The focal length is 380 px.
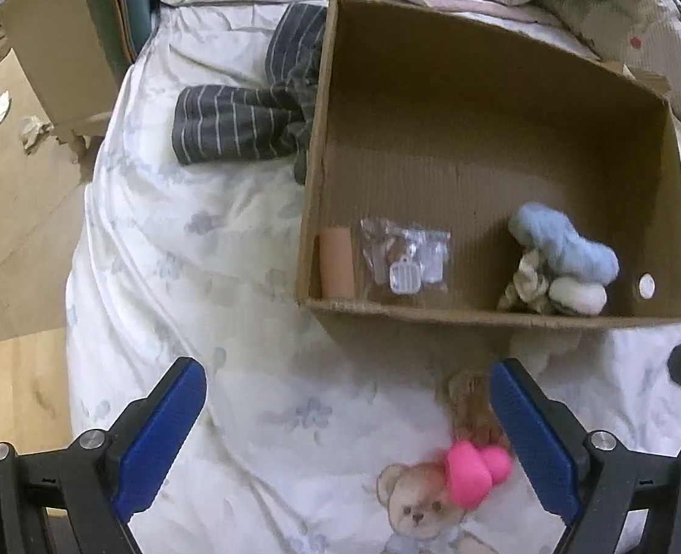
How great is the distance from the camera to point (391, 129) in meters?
0.286

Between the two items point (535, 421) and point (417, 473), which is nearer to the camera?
point (535, 421)

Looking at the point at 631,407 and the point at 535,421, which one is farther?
the point at 631,407

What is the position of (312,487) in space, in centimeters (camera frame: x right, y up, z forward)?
(-1.8, -13.3, 21.1)

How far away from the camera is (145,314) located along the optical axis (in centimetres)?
24.8

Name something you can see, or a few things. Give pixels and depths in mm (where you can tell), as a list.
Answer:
- clear plastic packet (407, 254)
- striped grey garment (242, 119): 304 mm
- open cardboard box (493, 316): 183 mm
- pinkish roll (337, 263): 266 mm

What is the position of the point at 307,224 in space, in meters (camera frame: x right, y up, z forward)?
(-0.015, 0.024, 0.173)

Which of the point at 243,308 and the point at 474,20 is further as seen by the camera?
the point at 243,308

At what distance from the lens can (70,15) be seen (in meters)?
0.405

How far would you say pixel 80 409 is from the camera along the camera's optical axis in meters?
0.213

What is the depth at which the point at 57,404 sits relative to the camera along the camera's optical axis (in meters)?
0.497

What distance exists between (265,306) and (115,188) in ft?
0.603

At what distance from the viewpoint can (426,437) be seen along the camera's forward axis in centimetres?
23.2

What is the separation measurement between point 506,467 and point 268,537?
154 mm

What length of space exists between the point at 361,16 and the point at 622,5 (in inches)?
25.63

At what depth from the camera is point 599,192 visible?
0.969ft

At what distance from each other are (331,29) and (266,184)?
0.496 feet

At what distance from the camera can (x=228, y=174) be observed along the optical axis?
0.305 meters
